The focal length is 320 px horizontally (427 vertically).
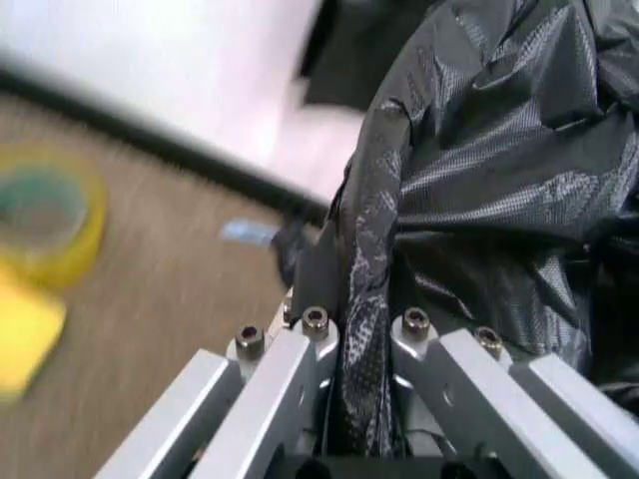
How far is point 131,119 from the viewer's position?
443 mm

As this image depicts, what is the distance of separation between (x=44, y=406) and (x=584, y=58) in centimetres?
45.8

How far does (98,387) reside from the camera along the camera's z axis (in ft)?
1.13

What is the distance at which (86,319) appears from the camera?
359 mm

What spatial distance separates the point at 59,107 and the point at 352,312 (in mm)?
503

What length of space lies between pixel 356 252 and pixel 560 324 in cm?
11.5

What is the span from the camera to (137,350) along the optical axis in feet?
1.23

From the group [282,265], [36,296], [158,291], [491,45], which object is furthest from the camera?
[282,265]

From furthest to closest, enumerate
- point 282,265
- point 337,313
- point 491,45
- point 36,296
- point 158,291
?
point 282,265 → point 158,291 → point 36,296 → point 491,45 → point 337,313

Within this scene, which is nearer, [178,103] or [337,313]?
[337,313]

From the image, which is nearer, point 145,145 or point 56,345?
point 56,345

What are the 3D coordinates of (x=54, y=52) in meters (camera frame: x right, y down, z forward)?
(-0.318, -0.173, 0.386)

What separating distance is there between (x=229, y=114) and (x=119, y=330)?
0.25 metres

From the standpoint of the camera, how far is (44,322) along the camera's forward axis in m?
0.32

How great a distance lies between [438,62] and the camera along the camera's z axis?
12.0cm

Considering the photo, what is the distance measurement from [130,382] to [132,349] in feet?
0.09

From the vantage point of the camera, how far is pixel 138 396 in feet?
1.18

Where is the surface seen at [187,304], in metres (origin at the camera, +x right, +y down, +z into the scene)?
(-0.173, 0.062, 0.428)

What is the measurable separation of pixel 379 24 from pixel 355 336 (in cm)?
32.3

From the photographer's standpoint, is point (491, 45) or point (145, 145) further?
point (145, 145)

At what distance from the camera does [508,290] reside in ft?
0.50

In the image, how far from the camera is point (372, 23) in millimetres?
342

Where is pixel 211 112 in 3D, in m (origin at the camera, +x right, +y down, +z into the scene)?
(-0.147, -0.136, 0.444)
